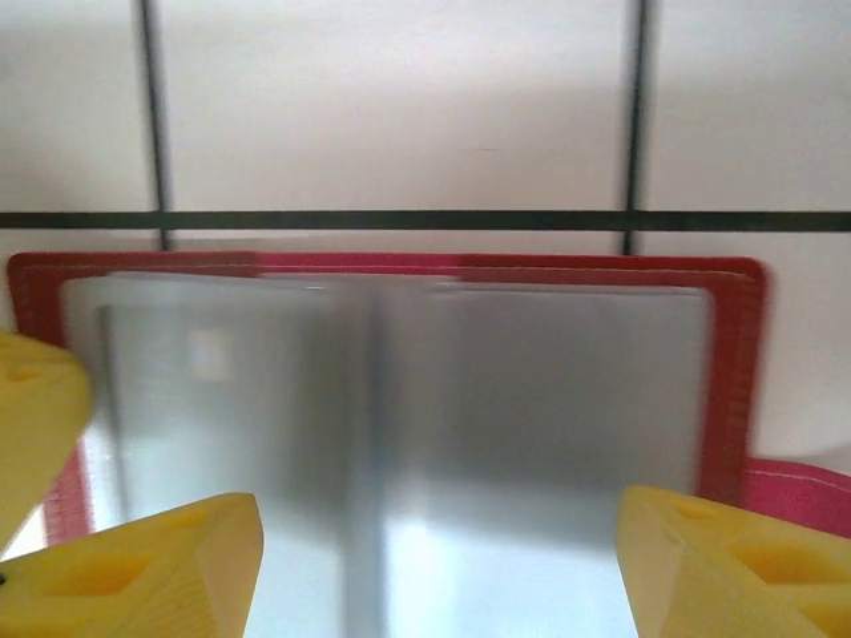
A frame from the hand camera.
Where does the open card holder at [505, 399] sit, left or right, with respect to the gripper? right
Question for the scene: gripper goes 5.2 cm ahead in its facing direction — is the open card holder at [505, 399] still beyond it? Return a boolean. false
